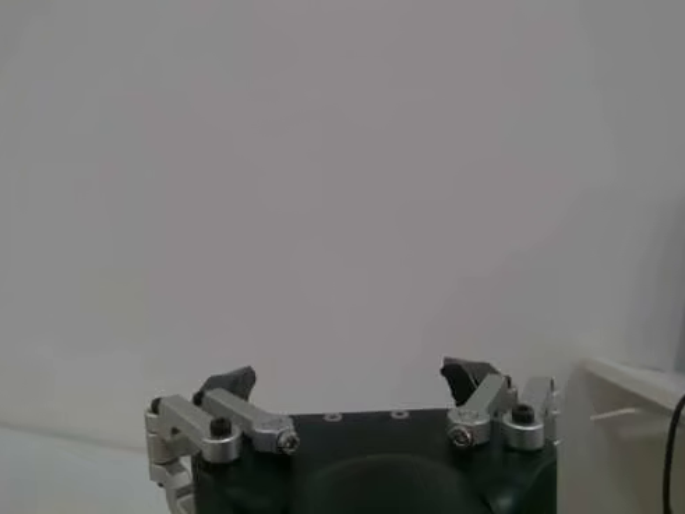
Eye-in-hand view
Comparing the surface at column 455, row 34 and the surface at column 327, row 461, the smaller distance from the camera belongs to the surface at column 327, row 461.
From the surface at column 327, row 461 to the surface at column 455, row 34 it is 563 mm.
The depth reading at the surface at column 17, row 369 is 553 mm.
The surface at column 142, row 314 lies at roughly 565 mm from the camera.
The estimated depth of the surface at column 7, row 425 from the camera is 560 mm.
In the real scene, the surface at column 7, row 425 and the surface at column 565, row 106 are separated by 802 mm, point to point.
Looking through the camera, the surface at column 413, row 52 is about 568 mm away.
